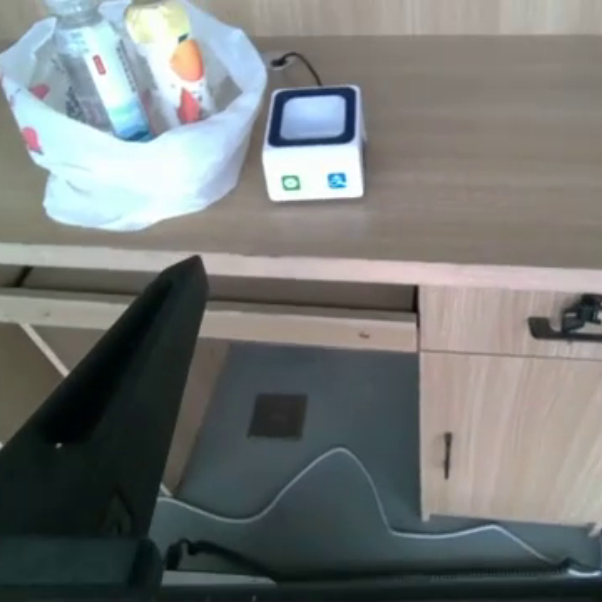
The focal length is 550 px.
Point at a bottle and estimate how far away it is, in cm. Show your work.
Location: (92, 51)
Endpoints: (71, 78), (128, 59)
Apparent size = sqrt((128 - 71)^2 + (78 - 59)^2) = 60 px
True size ≈ 5.3 cm
Distance = focal length * true size / apparent size = 550 * 5.3 / 60 = 48.6 cm
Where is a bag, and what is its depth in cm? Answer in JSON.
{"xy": [126, 184], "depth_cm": 51.1}
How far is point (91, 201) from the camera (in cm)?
52.6
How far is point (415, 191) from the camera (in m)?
0.555
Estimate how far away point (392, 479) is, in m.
1.056
